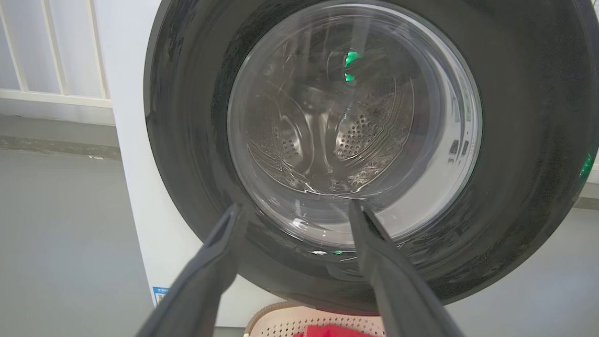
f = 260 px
camera-to-pixel x=544, y=149 distance: 229 mm
measured depth of pixel x=185, y=128: 302 mm
pixel x=333, y=228 depth value: 388 mm
pixel x=554, y=66 or pixel x=309, y=323 in front: pixel x=554, y=66
pixel x=303, y=225 depth: 387 mm
camera-to-pixel x=452, y=97 distance: 329 mm
distance between pixel x=452, y=97 and pixel x=544, y=149: 129 mm
